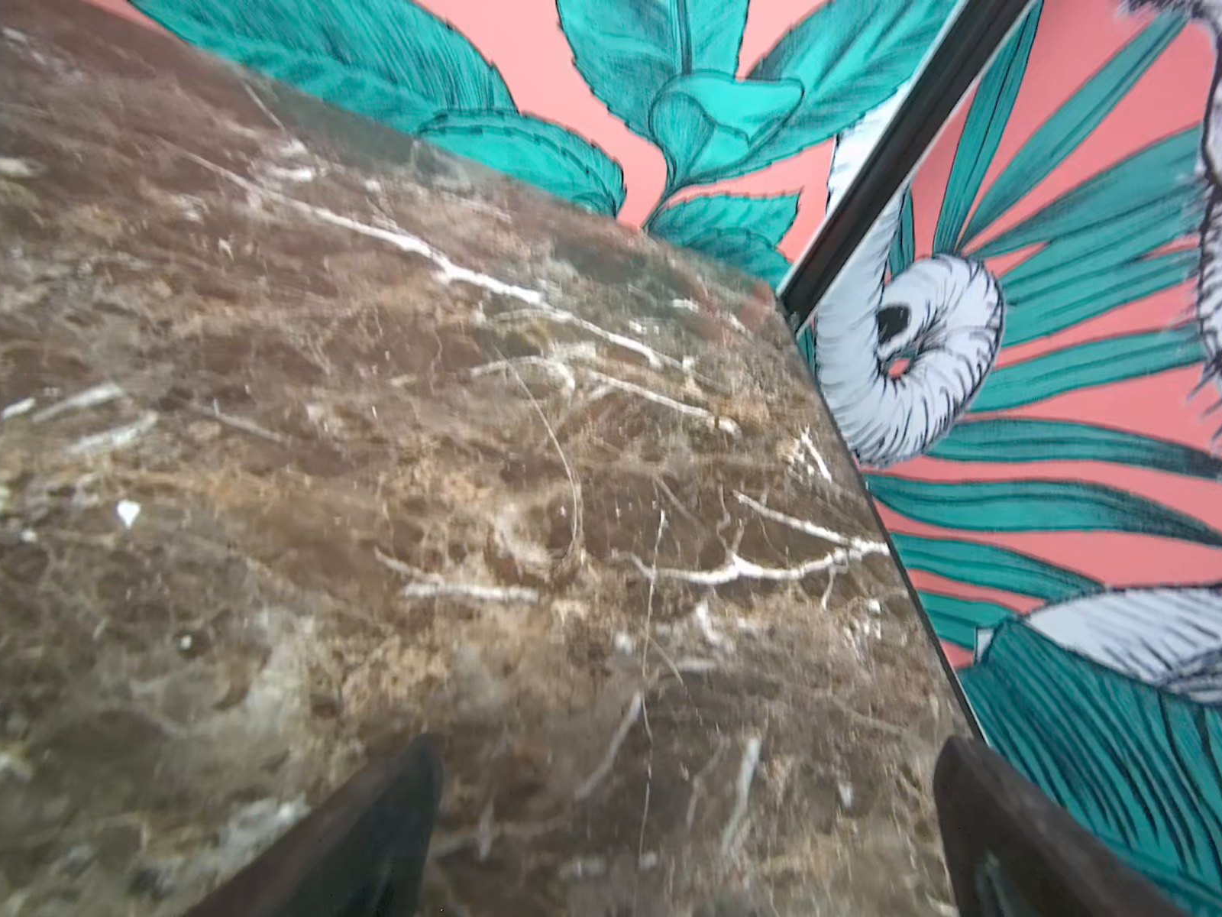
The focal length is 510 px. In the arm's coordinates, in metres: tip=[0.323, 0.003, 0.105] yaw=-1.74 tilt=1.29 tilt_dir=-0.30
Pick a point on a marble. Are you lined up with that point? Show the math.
Marble: at (402, 456)
Where the gripper would land if lowered straight down: (546, 876)
Gap right in the picture ≈ -0.087 m
Gap up in the picture ≈ 0.130 m
Picture right, in the arm's axes = (cos(yaw), sin(yaw)) = (cos(-1.74), sin(-1.74)) = (-0.168, -0.986)
Picture up, in the arm's axes = (-sin(yaw), cos(yaw)) = (0.986, -0.168)
Move = gap right · picture right + gap up · picture up = -0.087 · (-0.168, -0.986) + 0.130 · (0.986, -0.168) = (0.143, 0.064) m
Goal = tip + move = (0.323, 0.003) + (0.143, 0.064) = (0.466, 0.067) m
Distance to move = √(0.143² + 0.064²) = 0.157 m
Lined up (within 0.02 m)? 0.157 ≥ 0.02, so no
